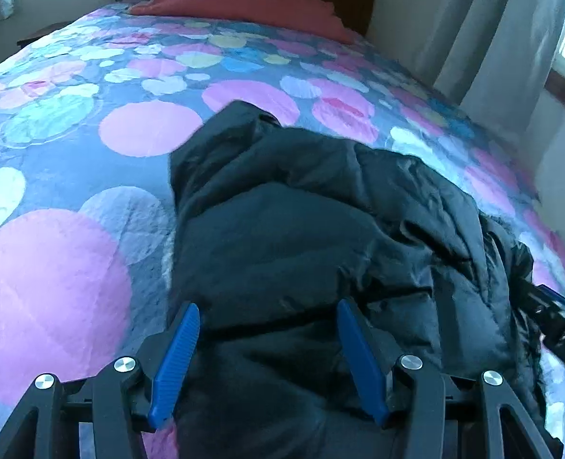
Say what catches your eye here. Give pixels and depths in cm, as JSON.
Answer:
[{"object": "red pillow", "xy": [246, 4], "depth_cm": 95.4}, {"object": "flowered bedspread", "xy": [41, 295], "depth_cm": 16.1}, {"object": "black puffy jacket", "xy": [313, 224], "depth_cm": 14.4}]

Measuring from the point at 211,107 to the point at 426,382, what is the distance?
0.41 metres

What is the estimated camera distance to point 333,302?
4.77 inches

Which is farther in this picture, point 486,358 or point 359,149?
point 359,149

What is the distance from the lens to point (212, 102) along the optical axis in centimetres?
39.5

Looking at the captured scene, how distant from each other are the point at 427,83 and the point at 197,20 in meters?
0.86

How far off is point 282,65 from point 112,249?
21.55 inches

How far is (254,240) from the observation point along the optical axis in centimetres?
14.8

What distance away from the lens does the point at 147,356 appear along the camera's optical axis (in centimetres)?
7.4

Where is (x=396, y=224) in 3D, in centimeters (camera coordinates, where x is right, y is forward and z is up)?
(5.7, 13.9, 0.3)

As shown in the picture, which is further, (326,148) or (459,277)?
(326,148)

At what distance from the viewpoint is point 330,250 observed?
13.4 cm

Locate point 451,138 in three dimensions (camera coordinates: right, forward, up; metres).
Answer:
(0.394, 0.575, 0.211)

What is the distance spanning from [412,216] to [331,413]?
0.329 ft

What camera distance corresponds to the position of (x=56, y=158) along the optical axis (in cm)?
24.6

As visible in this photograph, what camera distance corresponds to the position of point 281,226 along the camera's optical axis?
14.8cm

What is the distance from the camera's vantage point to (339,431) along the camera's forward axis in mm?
94

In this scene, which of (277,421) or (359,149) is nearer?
(277,421)
